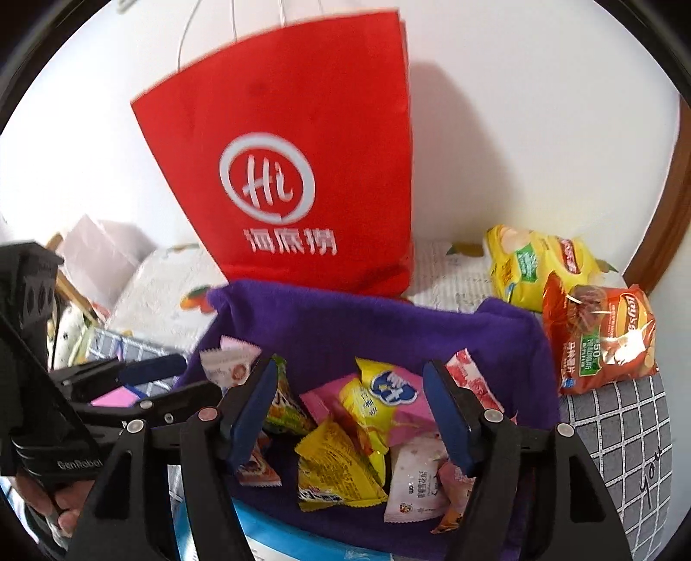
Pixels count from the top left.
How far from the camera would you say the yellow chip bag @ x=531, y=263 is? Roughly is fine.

24 cm

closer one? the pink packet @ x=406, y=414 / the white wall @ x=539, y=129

the pink packet

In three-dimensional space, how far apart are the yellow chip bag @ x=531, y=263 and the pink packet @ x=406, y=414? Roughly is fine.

21 cm

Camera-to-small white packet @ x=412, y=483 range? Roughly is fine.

15 cm

